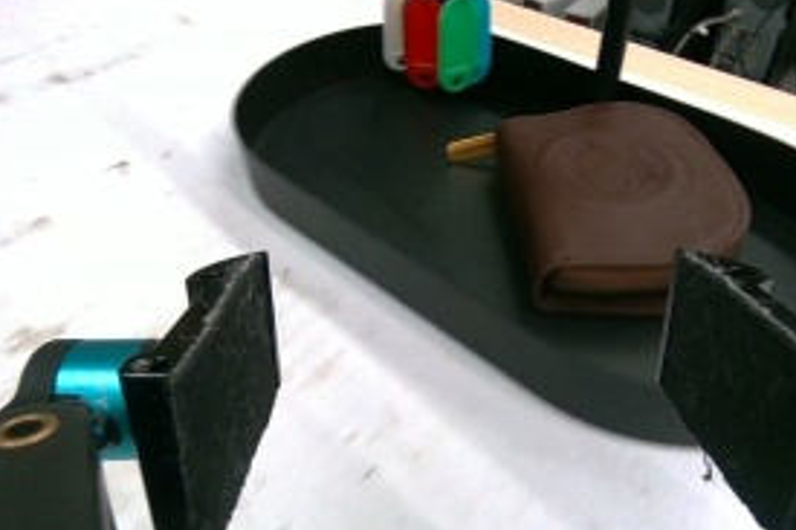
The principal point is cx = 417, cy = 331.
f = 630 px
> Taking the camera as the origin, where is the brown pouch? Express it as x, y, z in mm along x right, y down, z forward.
(79, -57, 243)
